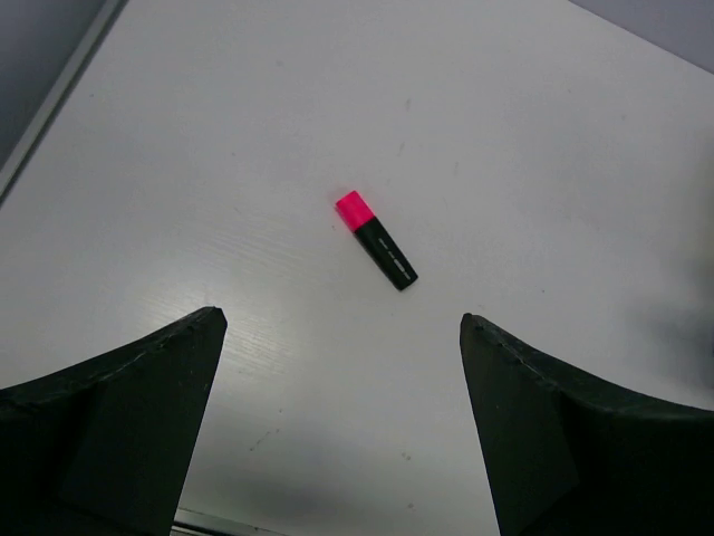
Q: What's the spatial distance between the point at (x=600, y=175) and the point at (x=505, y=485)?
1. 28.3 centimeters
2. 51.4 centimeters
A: 2. 51.4 centimeters
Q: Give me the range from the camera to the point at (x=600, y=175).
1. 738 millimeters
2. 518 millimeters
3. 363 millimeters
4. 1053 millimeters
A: 2. 518 millimeters
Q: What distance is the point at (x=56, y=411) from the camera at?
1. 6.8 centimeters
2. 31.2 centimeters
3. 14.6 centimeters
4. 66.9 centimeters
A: 1. 6.8 centimeters
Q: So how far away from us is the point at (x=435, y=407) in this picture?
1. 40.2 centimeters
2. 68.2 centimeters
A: 1. 40.2 centimeters
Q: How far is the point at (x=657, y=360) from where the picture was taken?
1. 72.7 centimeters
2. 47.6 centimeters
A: 2. 47.6 centimeters
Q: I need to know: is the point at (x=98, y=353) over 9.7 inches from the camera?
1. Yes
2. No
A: 1. Yes
